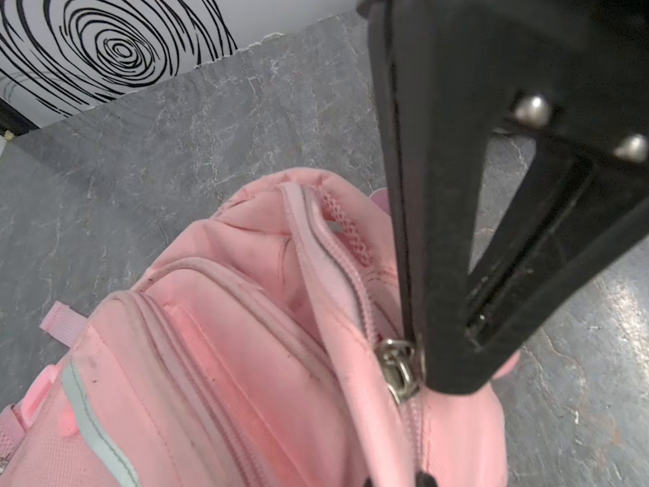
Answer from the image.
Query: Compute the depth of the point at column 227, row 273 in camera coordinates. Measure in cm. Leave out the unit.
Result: 18.5
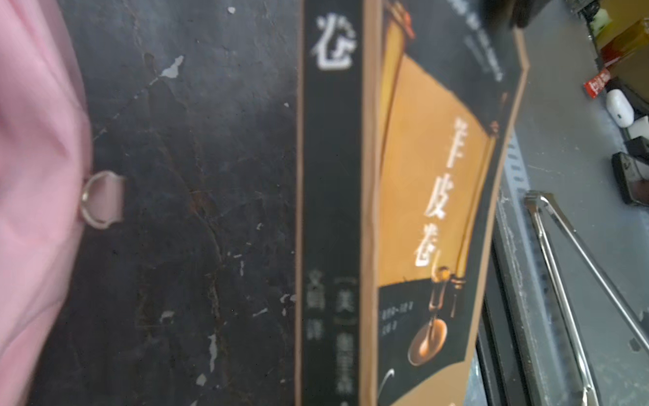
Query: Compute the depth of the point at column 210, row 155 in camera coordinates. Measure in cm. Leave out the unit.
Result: 16.1
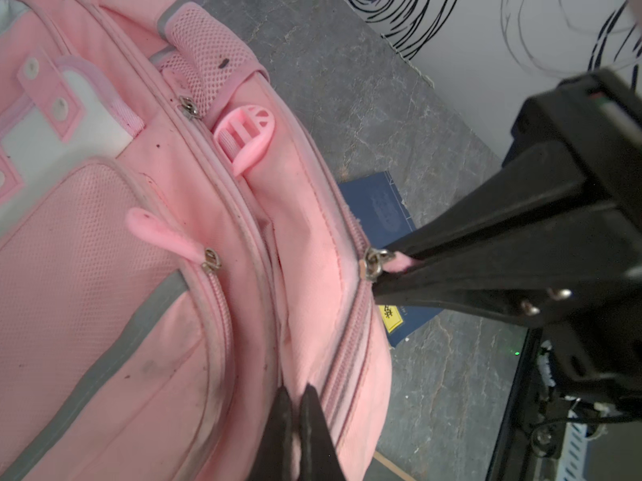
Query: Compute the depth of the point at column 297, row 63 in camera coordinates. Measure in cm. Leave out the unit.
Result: 38.6
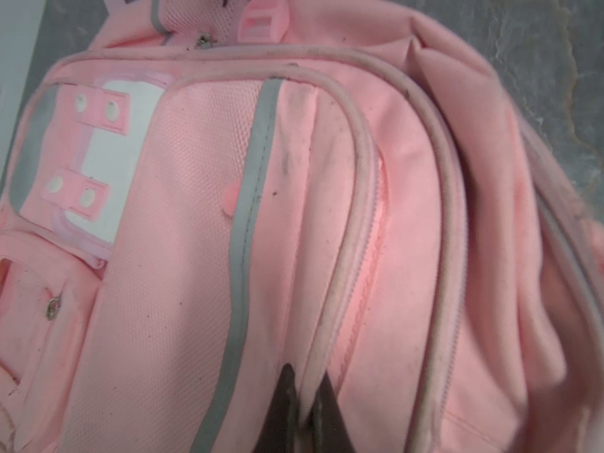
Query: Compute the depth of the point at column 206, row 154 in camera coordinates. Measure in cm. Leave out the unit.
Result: 12.4
